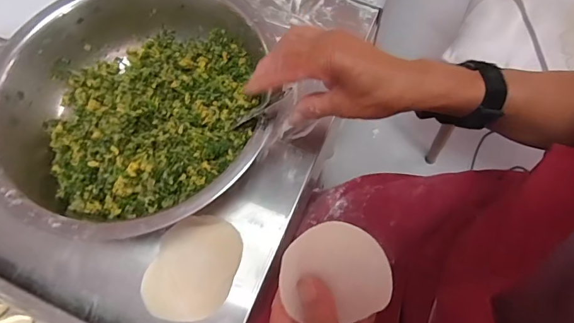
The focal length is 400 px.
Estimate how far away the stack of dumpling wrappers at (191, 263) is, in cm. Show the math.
Opposite edges: (193, 217), (193, 322)
True size ≈ 10.4 cm
Apparent size = 322 - 217 = 105 px
Depth = focal length × true size / apparent size = 400 × 10.4 / 105 = 39.6 cm
